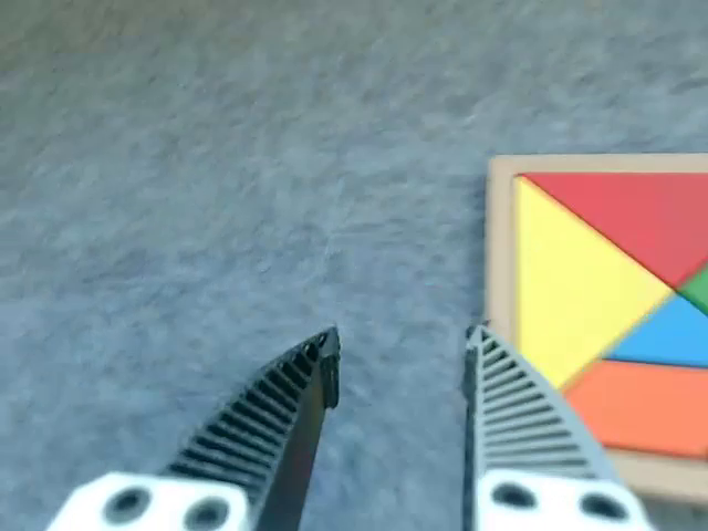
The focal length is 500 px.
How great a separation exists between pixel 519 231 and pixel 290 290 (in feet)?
0.30

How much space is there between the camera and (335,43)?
0.907 feet

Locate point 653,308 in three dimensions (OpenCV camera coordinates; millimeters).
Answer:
(97, 14, 164)

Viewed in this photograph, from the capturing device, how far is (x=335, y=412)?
0.585 feet

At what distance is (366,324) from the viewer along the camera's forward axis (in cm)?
19.1

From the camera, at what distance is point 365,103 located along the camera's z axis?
0.25 m

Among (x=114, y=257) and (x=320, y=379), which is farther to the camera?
(x=114, y=257)

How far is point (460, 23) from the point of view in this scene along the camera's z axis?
10.51 inches

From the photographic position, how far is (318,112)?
250 millimetres

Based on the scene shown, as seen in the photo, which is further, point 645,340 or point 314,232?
point 314,232

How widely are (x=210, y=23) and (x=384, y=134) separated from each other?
155 mm

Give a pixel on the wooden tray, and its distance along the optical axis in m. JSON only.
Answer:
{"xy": [500, 245], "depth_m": 0.186}

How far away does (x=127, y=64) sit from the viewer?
0.31 meters

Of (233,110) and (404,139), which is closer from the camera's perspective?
(404,139)

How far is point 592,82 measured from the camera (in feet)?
0.75

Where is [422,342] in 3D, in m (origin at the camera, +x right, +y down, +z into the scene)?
(0.025, 0.028, 0.183)

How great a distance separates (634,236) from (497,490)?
136 mm

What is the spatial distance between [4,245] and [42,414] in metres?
0.10
